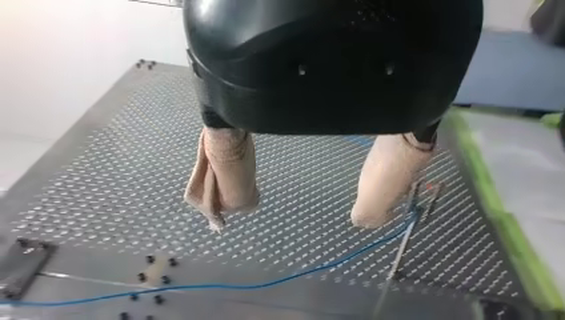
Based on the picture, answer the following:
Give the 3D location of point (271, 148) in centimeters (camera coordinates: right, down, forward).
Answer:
(-3.2, -4.8, 81.5)

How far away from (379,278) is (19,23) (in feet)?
5.430

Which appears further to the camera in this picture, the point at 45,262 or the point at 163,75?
the point at 163,75

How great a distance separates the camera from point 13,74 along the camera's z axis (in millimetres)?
1676

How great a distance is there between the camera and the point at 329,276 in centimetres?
56.6

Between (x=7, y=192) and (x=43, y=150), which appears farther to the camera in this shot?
(x=43, y=150)

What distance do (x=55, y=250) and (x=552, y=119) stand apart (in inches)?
46.26

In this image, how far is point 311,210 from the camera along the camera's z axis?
67.7cm

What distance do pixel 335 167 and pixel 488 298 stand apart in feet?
1.128

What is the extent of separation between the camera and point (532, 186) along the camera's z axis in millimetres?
818

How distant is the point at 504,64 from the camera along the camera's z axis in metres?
1.247

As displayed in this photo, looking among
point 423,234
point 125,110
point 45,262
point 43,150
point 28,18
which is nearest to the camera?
point 45,262

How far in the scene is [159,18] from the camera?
1449 millimetres

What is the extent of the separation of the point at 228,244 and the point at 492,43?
46.95 inches

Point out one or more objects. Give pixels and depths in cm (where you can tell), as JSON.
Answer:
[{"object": "thin post", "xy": [400, 256], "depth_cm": 56.2}, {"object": "blue cable", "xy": [267, 284]}]

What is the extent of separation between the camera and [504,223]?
709mm

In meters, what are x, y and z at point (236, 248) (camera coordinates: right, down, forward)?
(-0.074, 0.110, 0.588)

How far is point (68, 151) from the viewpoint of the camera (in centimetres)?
72.9
